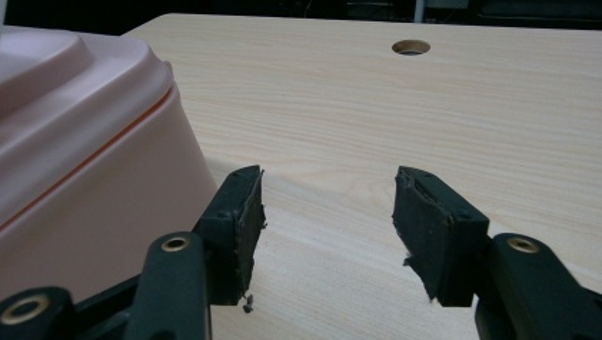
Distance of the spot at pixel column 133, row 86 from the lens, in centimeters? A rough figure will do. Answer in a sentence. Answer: The range from the camera to the spot at pixel column 133, row 86 is 12 centimeters.
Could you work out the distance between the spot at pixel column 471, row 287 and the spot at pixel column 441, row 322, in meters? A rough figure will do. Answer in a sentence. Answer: distance from the spot at pixel column 471, row 287 to the spot at pixel column 441, row 322 is roughly 0.12 meters
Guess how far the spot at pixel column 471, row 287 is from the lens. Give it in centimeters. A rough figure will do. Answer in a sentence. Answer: Seen from the camera, the spot at pixel column 471, row 287 lies at a depth of 7 centimeters.
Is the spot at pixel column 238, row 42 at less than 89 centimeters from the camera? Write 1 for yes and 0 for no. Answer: 1
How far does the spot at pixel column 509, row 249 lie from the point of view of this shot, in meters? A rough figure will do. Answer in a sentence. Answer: Measured from the camera, the spot at pixel column 509, row 249 is 0.06 meters away.
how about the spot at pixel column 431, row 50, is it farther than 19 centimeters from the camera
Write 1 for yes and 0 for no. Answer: 1
